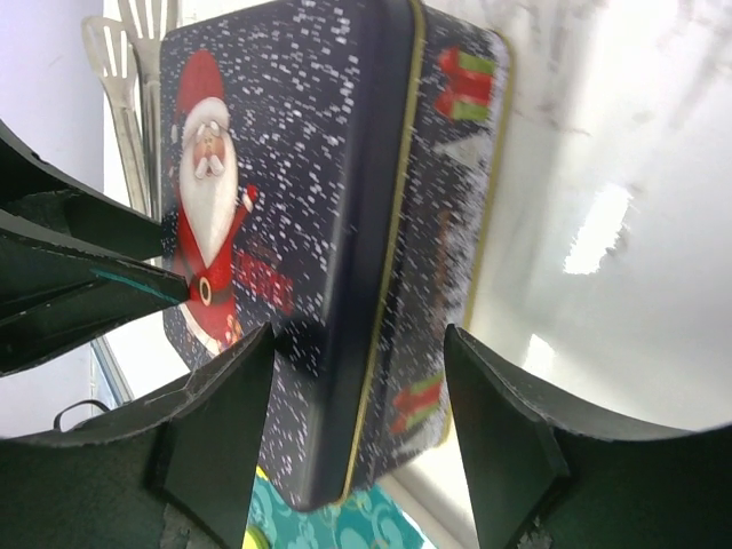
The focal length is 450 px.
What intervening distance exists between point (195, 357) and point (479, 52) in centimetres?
18.2

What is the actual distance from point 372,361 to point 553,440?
7.6 cm

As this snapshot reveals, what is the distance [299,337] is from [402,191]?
0.055 m

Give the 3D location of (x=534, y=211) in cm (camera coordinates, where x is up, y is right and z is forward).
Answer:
(2.2, 5.7, 14.9)

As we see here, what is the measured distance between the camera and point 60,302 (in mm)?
190

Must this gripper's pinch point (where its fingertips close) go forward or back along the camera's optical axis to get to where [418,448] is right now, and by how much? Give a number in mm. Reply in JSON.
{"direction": "forward", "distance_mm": 23}

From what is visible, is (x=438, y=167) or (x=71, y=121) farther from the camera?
(x=71, y=121)

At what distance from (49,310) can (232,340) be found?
8.3cm

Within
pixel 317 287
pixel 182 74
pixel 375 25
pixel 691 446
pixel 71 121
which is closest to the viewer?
pixel 691 446

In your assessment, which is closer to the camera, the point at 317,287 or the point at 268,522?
the point at 317,287

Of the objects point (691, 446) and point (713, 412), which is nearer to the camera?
point (691, 446)

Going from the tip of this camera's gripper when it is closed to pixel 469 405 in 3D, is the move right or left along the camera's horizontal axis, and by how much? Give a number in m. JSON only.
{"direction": "right", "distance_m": 0.029}

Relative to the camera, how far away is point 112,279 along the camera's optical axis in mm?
196

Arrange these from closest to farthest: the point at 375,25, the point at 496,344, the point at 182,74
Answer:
the point at 375,25
the point at 496,344
the point at 182,74

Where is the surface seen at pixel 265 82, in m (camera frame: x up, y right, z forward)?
(0.063, -0.032, 0.146)

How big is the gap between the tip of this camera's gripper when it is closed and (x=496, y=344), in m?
0.054

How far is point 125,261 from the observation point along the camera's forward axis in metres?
0.197

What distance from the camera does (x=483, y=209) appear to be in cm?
15.7

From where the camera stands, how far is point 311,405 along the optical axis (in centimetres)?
13.8

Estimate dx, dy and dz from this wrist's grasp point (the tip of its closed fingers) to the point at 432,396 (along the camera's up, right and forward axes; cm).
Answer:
(-2.5, 2.8, 2.0)

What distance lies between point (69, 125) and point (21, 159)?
1.483ft

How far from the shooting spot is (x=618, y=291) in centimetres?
13.3

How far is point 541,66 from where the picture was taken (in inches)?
5.62

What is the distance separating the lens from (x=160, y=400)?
8.7 cm

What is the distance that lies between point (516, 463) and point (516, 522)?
0.011 metres

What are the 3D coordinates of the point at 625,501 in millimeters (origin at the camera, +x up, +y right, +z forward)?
(-27, 31, 53)

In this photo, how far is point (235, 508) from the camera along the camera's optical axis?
0.103 m
